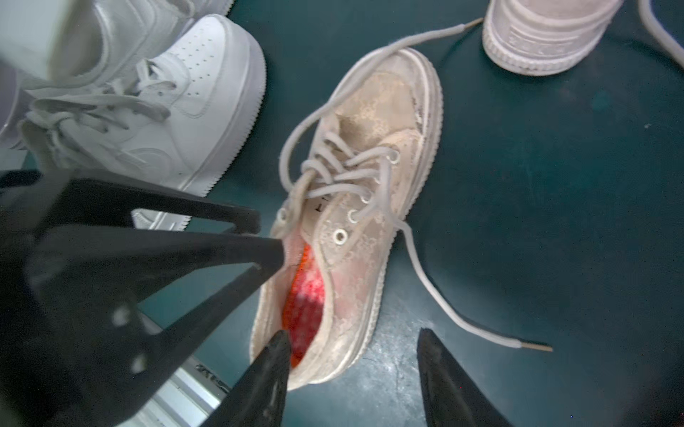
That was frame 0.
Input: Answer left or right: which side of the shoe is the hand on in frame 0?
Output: left
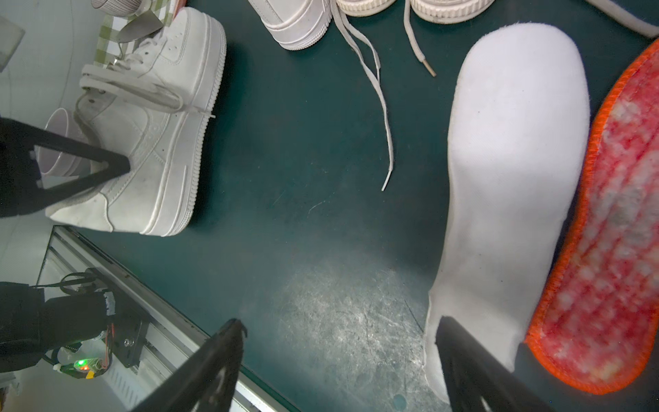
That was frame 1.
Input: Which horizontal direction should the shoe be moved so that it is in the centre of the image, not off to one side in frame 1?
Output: right
